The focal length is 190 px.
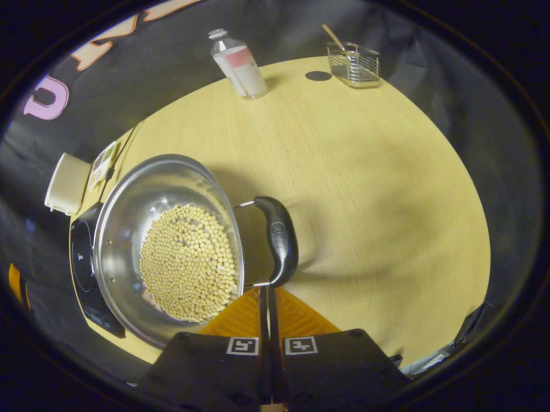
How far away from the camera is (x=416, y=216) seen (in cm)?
17.8

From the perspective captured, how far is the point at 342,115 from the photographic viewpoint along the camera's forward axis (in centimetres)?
25.1

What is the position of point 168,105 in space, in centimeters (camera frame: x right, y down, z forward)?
(-32.5, -36.4, 41.8)

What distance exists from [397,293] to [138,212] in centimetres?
40.1

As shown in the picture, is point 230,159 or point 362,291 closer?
point 362,291

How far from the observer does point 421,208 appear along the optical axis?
7.02 inches

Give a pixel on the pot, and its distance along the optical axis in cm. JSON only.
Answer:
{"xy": [168, 252], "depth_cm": 23.9}

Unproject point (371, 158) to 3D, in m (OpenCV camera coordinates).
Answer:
(0.131, -0.074, 0.217)

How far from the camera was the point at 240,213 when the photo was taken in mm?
233

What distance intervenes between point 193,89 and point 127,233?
1.560 feet

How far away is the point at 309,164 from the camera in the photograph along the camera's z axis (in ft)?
0.768

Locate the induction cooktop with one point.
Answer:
[85,274]

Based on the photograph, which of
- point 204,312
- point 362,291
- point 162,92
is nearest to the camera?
point 362,291

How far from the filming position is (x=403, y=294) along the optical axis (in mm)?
152

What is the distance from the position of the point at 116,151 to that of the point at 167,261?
509 millimetres

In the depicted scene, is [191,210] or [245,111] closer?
[191,210]

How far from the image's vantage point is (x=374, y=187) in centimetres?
20.3

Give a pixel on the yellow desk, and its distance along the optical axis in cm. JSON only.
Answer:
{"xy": [357, 189], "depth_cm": 20.8}

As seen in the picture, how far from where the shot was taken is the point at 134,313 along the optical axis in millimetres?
182

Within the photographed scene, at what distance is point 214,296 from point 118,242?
0.214 meters
